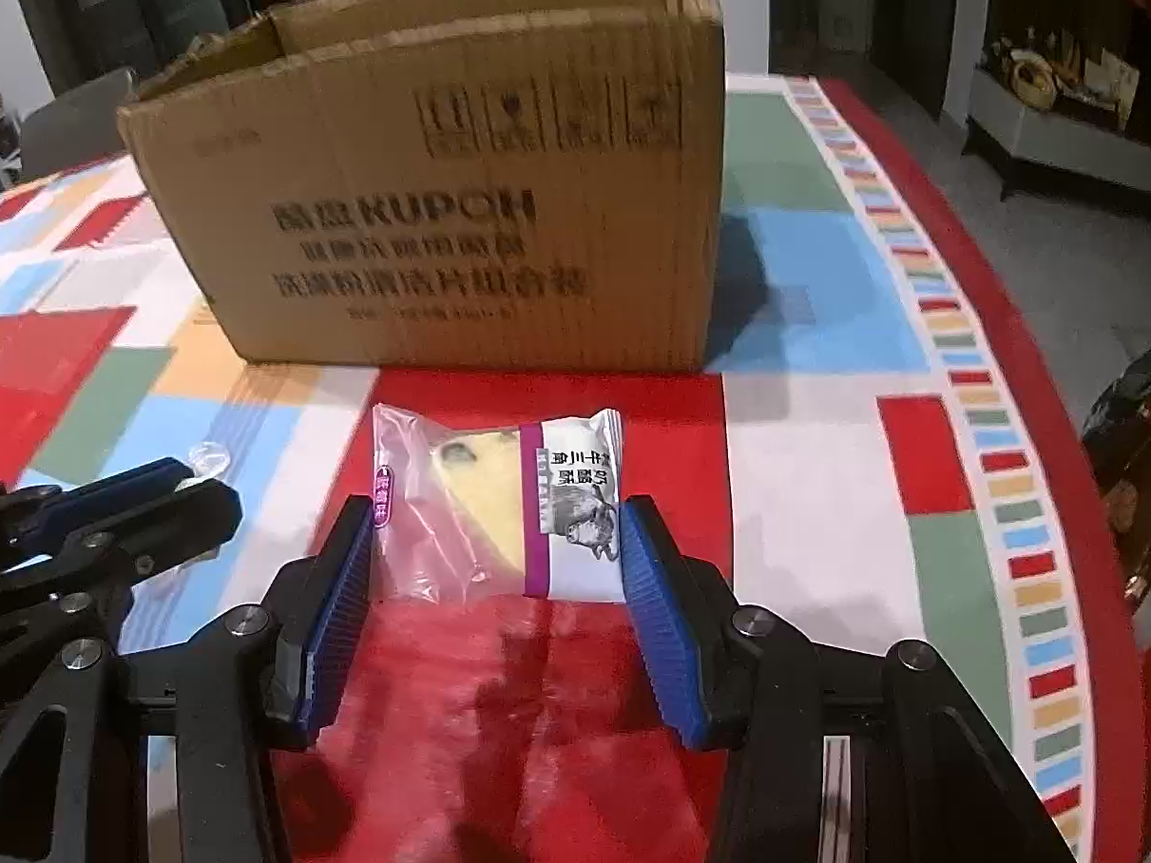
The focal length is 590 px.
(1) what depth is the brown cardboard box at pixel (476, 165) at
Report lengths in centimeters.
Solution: 18.6
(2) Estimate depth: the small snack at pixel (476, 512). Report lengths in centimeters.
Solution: 11.3
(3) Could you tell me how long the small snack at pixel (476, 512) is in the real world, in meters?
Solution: 0.050
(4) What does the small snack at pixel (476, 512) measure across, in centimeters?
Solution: 3.3
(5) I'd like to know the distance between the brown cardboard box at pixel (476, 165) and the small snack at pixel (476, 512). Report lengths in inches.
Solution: 4.6
